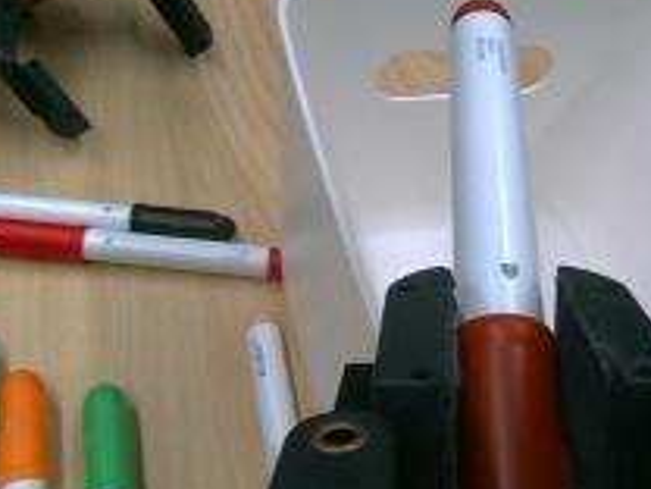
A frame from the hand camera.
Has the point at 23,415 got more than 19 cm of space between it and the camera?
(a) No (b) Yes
b

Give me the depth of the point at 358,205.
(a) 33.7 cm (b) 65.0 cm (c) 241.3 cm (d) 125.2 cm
a

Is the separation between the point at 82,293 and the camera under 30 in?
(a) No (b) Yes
b

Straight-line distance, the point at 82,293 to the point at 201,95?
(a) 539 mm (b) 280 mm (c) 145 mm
c

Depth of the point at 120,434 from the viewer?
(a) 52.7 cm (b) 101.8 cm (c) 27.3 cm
c

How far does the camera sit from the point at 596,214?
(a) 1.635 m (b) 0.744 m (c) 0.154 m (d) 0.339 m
d

